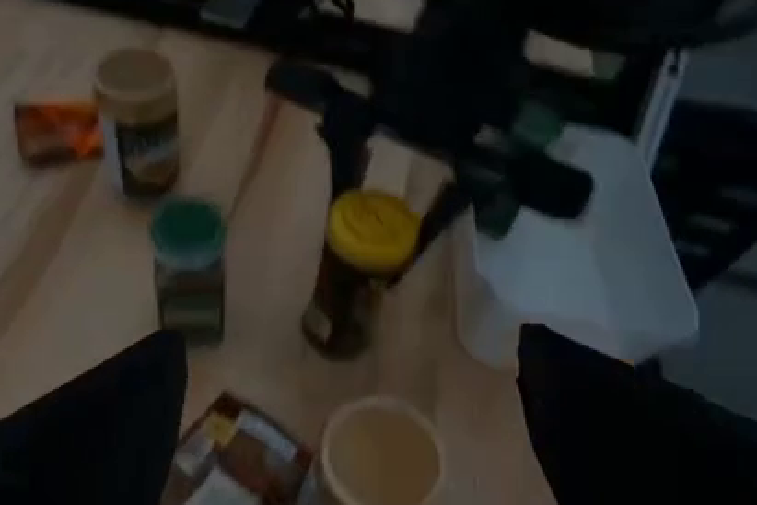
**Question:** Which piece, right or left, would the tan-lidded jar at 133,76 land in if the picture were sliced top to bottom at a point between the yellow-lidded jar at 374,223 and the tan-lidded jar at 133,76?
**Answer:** Left

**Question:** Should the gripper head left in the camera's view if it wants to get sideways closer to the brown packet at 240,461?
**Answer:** Yes

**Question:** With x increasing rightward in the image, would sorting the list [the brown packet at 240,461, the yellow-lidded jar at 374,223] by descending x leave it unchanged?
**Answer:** No

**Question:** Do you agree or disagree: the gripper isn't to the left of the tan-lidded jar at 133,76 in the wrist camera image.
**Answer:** Agree

